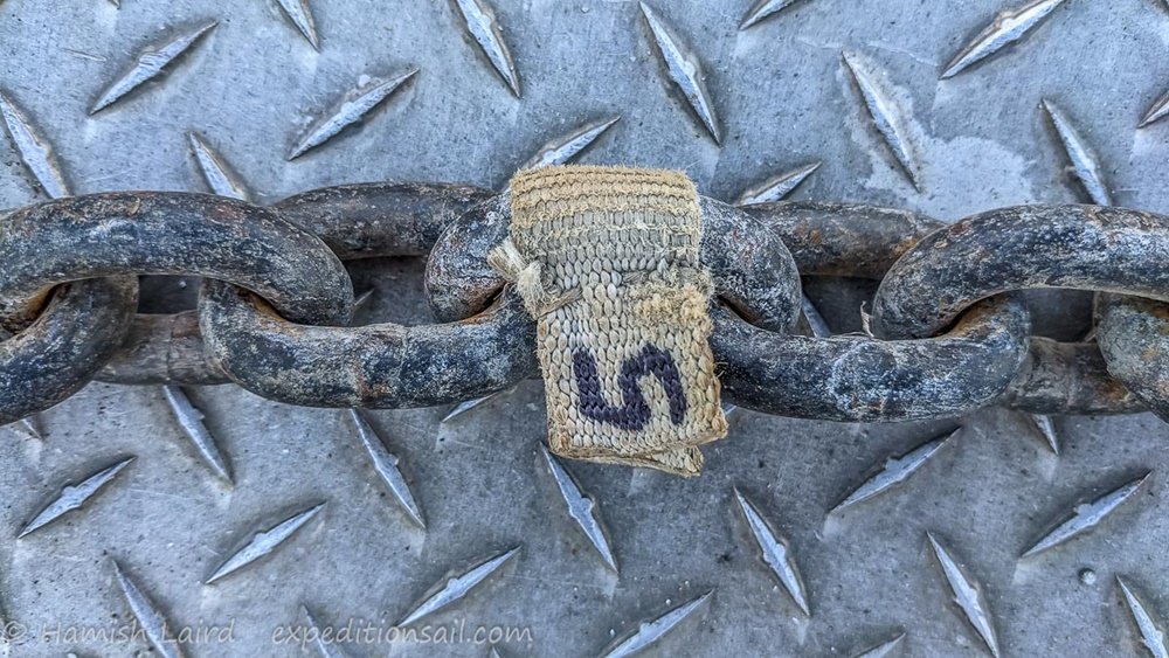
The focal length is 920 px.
Q1. How much further away from here is the point at <747, 452> than the point at <1052, 362>?
A1. 0.033m.

Q2. How long would a straight line from the fabric marker tag seen at <616, 311> to the point at <1052, 362> be?
A2. 0.095m.

Q3. At what distance from the camera does the fabric marker tag appear?
A3. 0.170m.

Q4. distance from camera to the point at <1079, 234>?
A4. 0.164m.

